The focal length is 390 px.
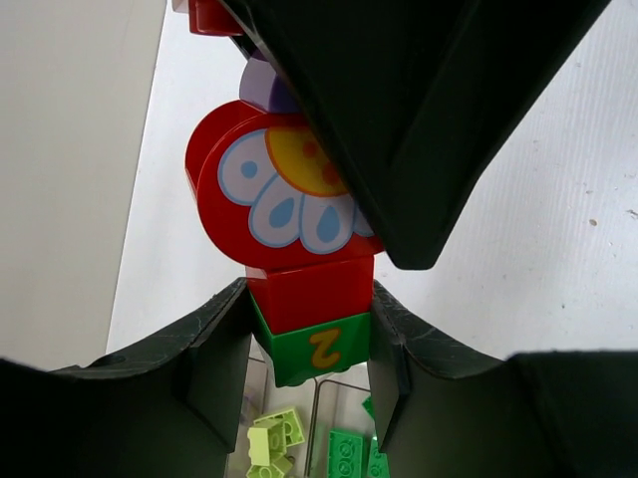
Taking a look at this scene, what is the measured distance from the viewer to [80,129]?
402 mm

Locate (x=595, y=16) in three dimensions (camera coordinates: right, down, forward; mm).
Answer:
(48, -40, 68)

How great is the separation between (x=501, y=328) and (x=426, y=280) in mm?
73

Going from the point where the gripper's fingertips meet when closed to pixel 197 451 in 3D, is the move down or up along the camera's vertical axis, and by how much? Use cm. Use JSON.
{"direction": "down", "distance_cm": 2.9}

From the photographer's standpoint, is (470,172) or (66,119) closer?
(470,172)

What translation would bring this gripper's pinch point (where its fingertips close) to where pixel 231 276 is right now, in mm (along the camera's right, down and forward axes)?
(-92, 18, 276)

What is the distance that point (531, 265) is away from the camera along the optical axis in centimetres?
32.0

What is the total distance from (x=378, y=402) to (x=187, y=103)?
17.45 inches

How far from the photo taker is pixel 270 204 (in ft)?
0.30

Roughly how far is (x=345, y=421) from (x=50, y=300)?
329 millimetres

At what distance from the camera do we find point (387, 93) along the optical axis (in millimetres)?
77

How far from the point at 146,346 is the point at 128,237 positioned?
44.5cm

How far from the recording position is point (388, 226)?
9.4 cm

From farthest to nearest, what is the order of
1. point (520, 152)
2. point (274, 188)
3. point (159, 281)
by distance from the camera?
point (159, 281) > point (520, 152) > point (274, 188)

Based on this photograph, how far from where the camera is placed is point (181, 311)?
44.8 centimetres

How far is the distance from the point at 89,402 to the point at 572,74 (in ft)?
1.28

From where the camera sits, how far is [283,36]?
63 millimetres

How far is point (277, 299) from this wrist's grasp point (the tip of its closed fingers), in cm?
4.4

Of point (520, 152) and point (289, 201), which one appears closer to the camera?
point (289, 201)

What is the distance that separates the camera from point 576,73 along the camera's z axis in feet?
1.03

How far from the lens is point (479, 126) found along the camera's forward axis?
0.09 m

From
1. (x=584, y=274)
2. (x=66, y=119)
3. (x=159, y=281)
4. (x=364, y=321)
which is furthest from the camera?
(x=159, y=281)

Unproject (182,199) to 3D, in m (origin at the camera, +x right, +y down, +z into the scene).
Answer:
(-0.162, -0.052, 0.453)

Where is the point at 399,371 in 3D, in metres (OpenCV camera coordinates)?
(0.015, 0.025, 0.075)

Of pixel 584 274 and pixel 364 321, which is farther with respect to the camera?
pixel 584 274

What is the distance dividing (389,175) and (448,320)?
28.5cm

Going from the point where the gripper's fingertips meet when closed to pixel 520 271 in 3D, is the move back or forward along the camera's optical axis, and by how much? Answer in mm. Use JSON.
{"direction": "forward", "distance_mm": 174}
